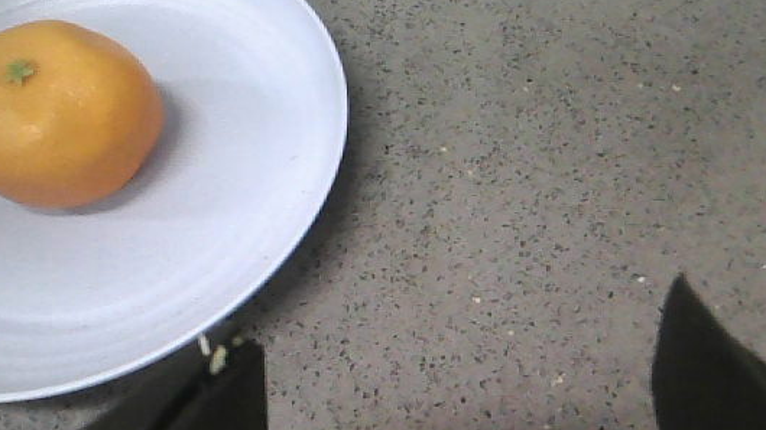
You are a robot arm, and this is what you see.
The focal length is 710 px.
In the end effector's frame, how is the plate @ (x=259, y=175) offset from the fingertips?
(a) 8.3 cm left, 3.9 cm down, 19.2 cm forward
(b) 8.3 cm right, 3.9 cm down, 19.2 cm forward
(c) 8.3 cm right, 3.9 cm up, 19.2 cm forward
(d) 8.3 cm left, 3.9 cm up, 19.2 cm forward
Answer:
(a)
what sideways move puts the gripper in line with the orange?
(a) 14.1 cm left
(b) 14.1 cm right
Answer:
(a)
